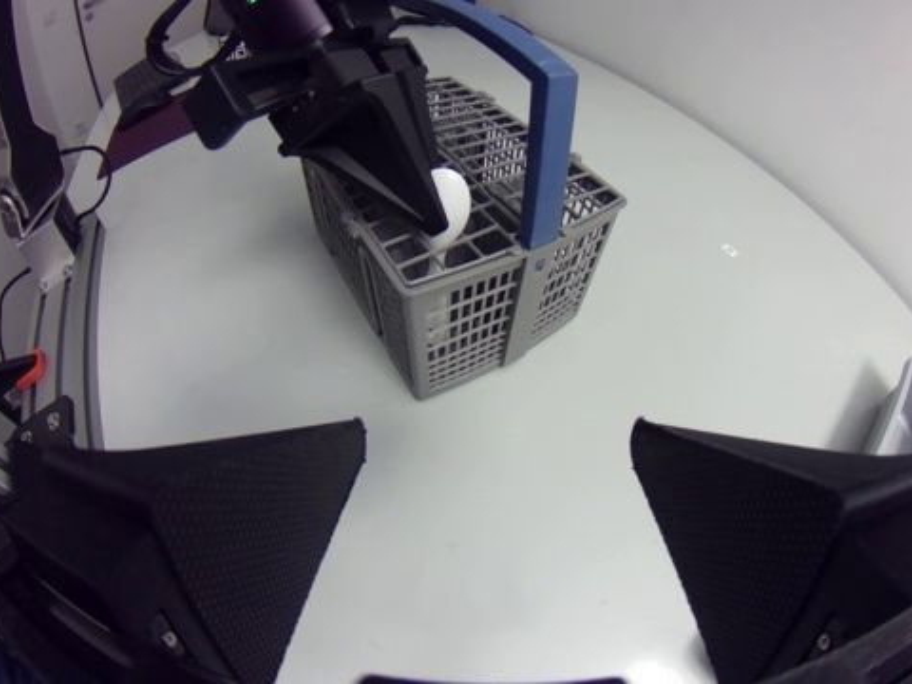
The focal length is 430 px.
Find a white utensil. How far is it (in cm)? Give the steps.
Position in the image: (447, 198)
Edge pixels: (446, 247), (453, 169)
Apparent size = sqrt((453 - 446)^2 + (247 - 169)^2) = 78 px
Actual size: about 3.7 cm
Distance = focal length * actual size / apparent size = 430 * 3.7 / 78 = 20.4 cm
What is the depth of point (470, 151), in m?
0.266
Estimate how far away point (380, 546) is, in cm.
22.3
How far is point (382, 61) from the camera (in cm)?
18.5
